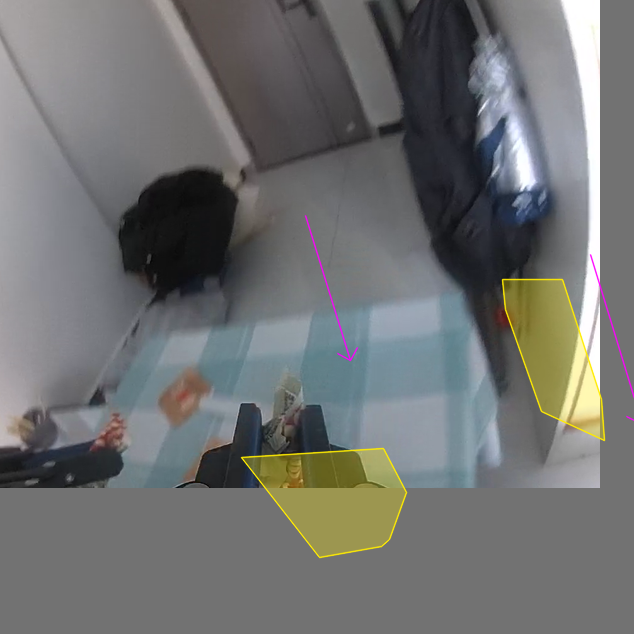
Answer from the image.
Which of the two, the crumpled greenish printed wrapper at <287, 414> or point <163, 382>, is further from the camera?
Point <163, 382>
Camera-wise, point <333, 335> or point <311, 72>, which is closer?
Point <333, 335>
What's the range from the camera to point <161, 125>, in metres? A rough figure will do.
1.92 m
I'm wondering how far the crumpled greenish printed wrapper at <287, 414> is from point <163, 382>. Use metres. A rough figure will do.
0.40 m
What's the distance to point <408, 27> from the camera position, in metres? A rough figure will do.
0.45 m
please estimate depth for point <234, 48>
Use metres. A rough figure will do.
2.32 m
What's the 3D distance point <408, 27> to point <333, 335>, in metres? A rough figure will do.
0.41 m
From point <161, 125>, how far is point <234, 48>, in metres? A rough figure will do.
0.83 m
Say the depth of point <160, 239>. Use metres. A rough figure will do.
1.23 m
